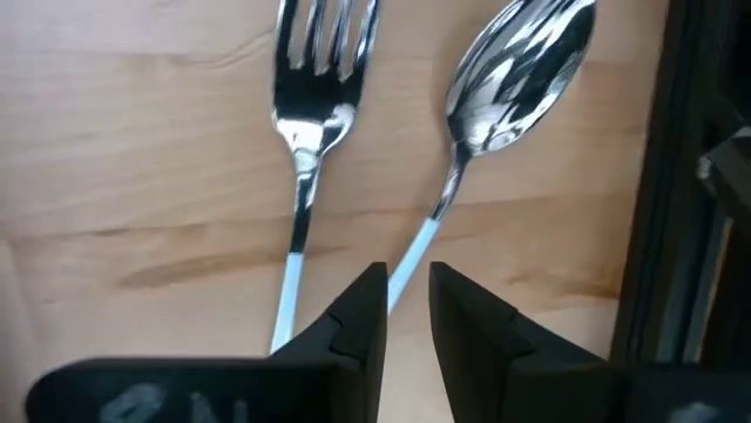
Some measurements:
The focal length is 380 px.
If a laser pointer held at the fork at pixel 317,89 put its dot on the spoon at pixel 522,59, in which direction across the image was it shining, left or right?
=> Right
In standard image pixel coordinates, would the check x(the spoon at pixel 522,59) < x(the fork at pixel 317,89) pass?
=> No
